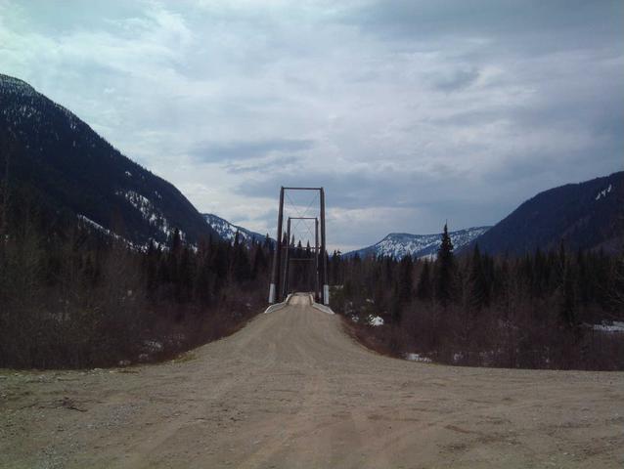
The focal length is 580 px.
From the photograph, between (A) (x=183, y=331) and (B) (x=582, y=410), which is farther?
(A) (x=183, y=331)

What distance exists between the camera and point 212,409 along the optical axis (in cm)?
868

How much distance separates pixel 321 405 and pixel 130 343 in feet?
64.2

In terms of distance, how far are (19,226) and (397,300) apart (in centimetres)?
4052

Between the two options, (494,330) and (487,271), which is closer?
(494,330)

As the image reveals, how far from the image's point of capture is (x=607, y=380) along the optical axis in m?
12.8

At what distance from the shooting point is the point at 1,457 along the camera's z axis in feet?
20.0

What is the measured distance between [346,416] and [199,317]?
139 feet

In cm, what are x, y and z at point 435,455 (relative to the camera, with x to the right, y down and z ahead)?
(137, 245, 638)

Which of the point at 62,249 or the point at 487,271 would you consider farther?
the point at 487,271

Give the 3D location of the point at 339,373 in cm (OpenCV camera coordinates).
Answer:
(67, 337, 1395)

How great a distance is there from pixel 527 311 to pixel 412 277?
3347 cm

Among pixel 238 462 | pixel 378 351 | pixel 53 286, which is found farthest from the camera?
pixel 53 286

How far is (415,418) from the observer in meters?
8.24

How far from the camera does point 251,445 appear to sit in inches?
263

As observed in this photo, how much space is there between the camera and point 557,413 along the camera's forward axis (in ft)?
28.3

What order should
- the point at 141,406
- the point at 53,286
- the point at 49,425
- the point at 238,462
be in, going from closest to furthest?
1. the point at 238,462
2. the point at 49,425
3. the point at 141,406
4. the point at 53,286

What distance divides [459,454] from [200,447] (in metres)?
2.90

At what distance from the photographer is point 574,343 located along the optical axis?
3828 centimetres

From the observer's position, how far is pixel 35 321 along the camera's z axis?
67.3ft

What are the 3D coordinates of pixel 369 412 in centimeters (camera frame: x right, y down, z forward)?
(86, 268, 867)

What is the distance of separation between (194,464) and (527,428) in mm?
4416

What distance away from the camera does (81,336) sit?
1981cm
